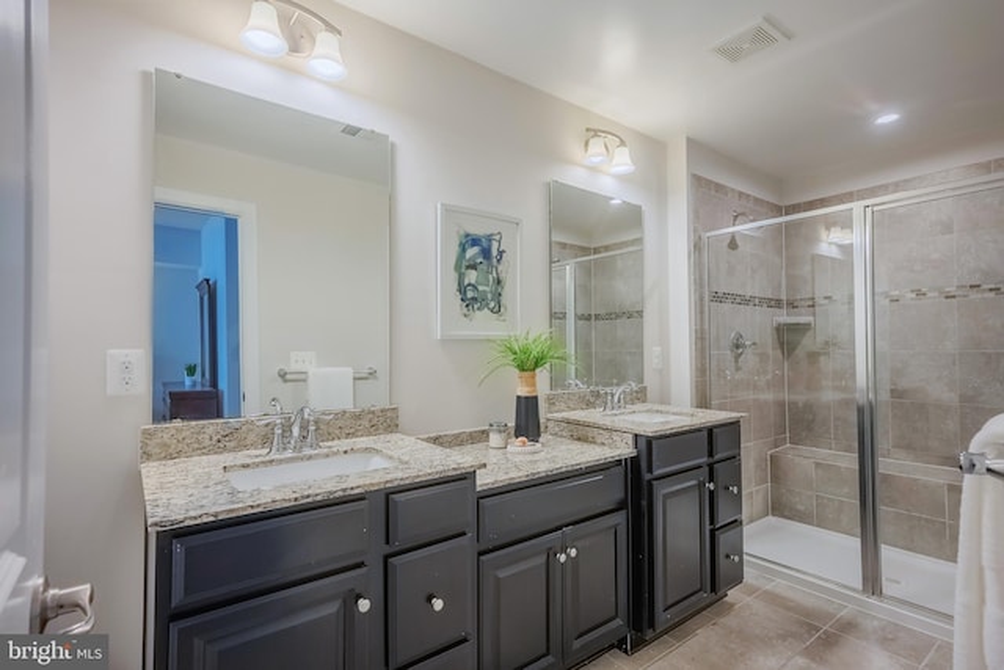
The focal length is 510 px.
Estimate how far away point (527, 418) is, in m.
2.119
